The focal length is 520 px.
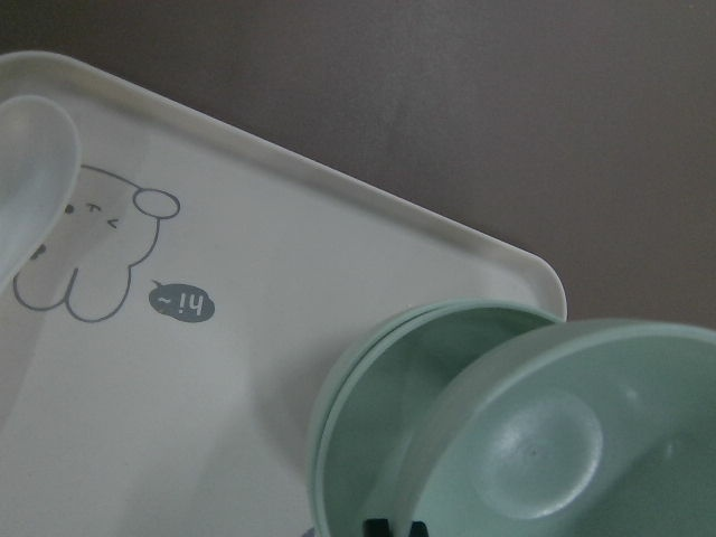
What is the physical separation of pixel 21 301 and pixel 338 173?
146mm

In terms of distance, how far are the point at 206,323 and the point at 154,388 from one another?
0.116ft

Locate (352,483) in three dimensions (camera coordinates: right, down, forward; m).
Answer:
(-0.003, 0.097, 0.237)

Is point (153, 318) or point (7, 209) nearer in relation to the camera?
point (7, 209)

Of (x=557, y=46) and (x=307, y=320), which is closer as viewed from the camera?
(x=307, y=320)

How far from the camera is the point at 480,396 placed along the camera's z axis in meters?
0.169

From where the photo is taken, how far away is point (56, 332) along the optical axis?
215mm

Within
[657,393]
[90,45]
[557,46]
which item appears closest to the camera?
[657,393]

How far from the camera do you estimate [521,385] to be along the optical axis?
189mm

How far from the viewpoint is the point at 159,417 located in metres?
0.231

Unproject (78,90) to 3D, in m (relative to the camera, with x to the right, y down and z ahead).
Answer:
(-0.115, -0.075, 0.213)

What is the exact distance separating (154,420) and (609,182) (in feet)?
0.966

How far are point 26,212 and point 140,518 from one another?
5.46 inches

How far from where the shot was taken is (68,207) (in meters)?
0.215

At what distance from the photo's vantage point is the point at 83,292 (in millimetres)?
218

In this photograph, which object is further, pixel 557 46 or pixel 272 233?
pixel 557 46

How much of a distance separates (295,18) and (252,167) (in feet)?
0.250

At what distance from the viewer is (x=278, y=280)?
0.250 meters

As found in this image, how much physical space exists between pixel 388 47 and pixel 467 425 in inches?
7.70

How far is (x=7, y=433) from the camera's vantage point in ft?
0.684

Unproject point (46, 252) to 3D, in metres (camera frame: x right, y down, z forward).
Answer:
(-0.128, -0.008, 0.213)

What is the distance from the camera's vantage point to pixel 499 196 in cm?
29.8

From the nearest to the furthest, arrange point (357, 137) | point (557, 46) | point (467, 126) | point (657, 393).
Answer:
point (657, 393) < point (357, 137) < point (467, 126) < point (557, 46)
